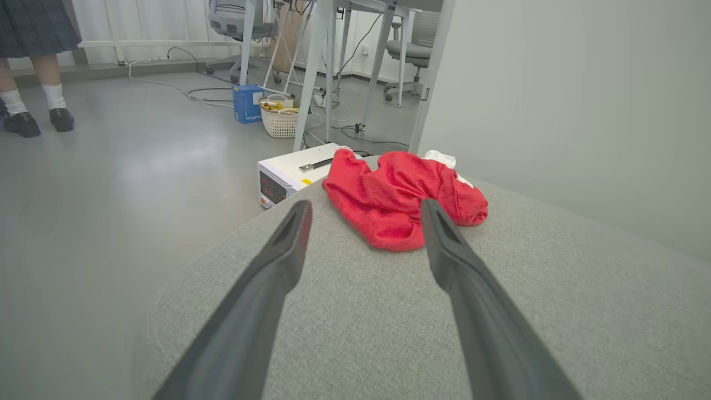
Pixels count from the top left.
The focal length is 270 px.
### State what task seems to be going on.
The gripper seems to be approaching the crumpled red cloth, perhaps to pick it up.

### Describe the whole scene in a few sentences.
A crumpled red cloth with a bit of white lies on a grey textured surface, with two dark gripper fingers pointing toward it. Beyond it are a white box, a woven basket and a blue box on a smooth grey floor, near table legs, cables and office chairs. At the upper left, the legs of a person in a dark plaid skirt, white socks and dark shoes are visible.

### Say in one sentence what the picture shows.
Two dark gripper fingers reach over a grey surface toward a crumpled red cloth in an office-like room.

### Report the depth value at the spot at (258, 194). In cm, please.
~101.6 centimetres

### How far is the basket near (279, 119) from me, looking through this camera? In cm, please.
~139.7 centimetres

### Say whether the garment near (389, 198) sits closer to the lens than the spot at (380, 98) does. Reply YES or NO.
YES

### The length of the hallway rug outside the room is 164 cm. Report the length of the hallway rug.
The hallway rug is 164 cm long.

